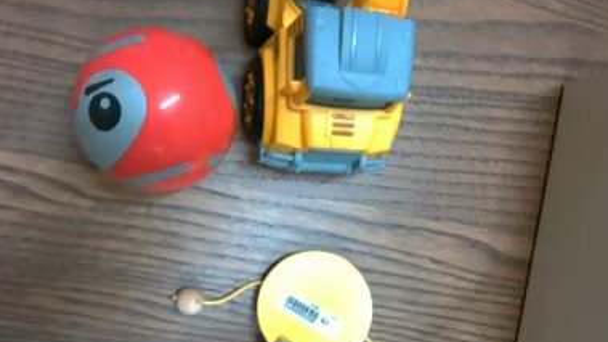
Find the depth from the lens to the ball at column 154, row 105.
In this image, the depth of the ball at column 154, row 105 is roughly 167 mm.

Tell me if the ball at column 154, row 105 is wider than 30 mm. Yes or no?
Yes.

